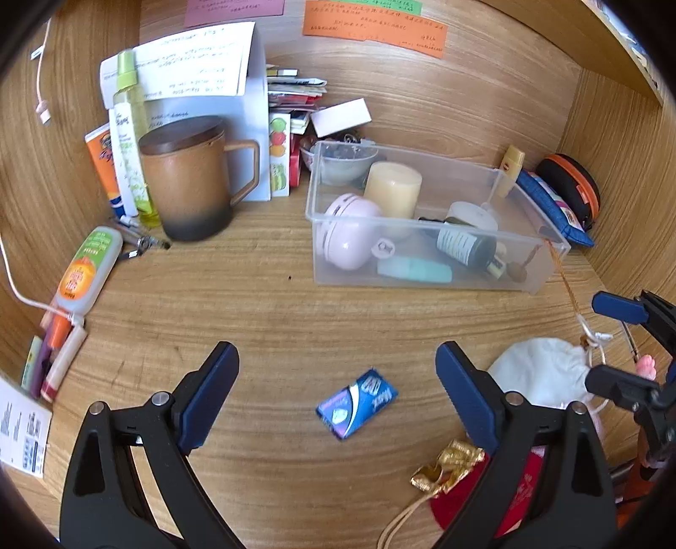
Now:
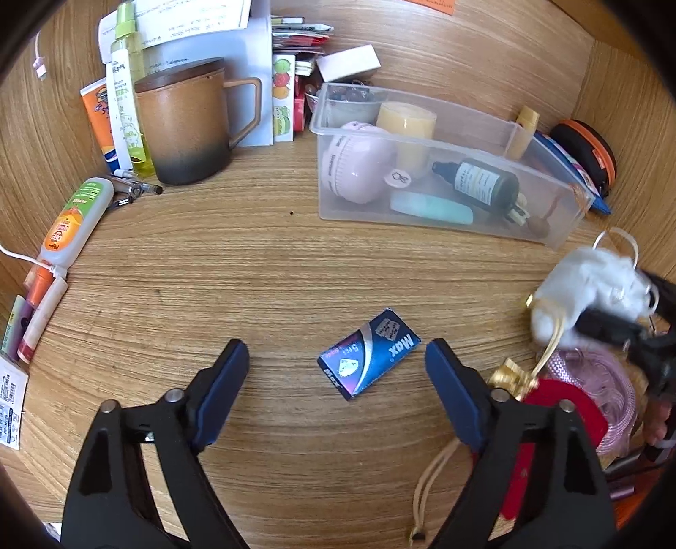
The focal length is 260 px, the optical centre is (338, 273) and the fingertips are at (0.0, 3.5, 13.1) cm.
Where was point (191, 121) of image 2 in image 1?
[195, 186]
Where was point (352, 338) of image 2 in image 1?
[342, 393]
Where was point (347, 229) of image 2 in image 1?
[339, 293]
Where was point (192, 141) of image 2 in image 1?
[196, 205]
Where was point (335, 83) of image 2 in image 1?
[328, 141]
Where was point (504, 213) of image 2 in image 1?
[482, 268]
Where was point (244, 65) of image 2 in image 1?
[242, 124]
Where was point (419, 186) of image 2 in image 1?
[404, 246]
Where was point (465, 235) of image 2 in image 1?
[445, 292]
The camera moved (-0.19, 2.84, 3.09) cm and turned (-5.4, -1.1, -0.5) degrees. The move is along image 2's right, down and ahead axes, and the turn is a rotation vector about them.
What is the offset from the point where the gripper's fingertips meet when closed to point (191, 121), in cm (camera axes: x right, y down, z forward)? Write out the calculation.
Match in image 1: (195, 186)
Lens distortion: too large to triangulate
Depth ≈ 16.5 cm
Right of the camera ≈ -12.3 cm
Down from the camera ≈ -12.7 cm
Offset = (right, down, depth) − fingertips = (-12.3, -12.7, 16.5) − (0.0, 3.5, 13.1) = (-12.3, -16.2, 3.4) cm
Between the fingers? no
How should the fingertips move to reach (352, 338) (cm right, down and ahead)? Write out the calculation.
Match in image 1: (342, 393)
Lens distortion: too large to triangulate
Depth ≈ 12.8 cm
Right of the camera = (x − centre x) × depth / focal length = (352 − 338) × 12.8 / 260 = 0.7 cm
Down from the camera = (y − centre y) × depth / focal length = (338 − 273) × 12.8 / 260 = 3.2 cm
Offset = (right, down, depth) − fingertips = (0.7, 3.2, 12.8) − (0.0, 3.5, 13.1) = (0.7, -0.3, -0.3) cm
Between the fingers? yes
